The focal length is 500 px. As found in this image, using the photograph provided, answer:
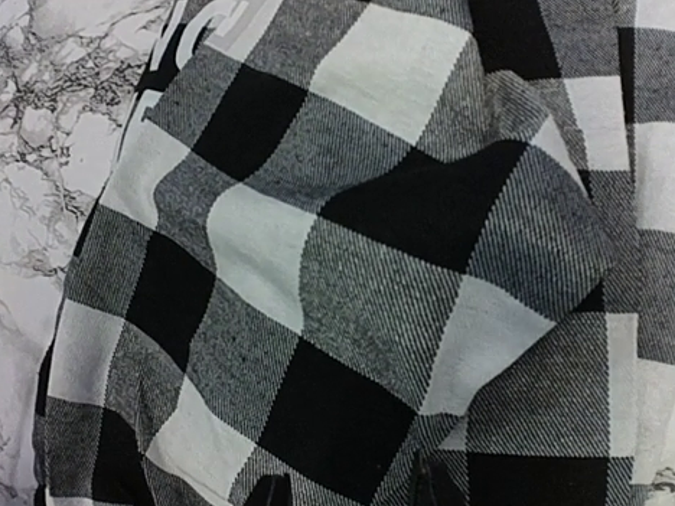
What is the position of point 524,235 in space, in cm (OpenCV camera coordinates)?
(4.1, -0.4, 10.3)

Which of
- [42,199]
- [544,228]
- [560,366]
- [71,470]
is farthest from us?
[42,199]

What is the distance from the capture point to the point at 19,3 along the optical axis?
291mm

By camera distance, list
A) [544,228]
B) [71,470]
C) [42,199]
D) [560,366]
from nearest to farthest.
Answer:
1. [544,228]
2. [560,366]
3. [71,470]
4. [42,199]

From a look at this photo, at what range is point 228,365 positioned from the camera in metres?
0.143

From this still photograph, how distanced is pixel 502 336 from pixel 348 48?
9.3 cm

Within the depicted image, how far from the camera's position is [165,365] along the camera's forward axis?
0.516ft

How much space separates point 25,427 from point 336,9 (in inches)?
9.45

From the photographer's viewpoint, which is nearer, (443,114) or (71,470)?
(443,114)

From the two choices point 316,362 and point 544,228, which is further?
point 316,362

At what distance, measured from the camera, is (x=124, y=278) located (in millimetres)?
170

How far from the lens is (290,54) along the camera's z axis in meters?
0.151

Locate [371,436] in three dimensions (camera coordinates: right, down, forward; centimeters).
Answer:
(0.9, 4.7, 12.1)

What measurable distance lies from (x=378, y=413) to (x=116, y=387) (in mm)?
102

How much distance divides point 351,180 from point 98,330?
109 mm

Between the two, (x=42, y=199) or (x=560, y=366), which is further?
(x=42, y=199)

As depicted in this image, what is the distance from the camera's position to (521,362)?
129 millimetres

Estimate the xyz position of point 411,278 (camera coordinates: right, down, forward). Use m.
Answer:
(0.017, 0.006, 0.113)

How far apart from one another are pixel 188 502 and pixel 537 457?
0.113 m

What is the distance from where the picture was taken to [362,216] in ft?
0.397

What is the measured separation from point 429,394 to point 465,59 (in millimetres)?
87

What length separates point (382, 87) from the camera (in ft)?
0.440

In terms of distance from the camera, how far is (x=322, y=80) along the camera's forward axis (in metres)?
0.144
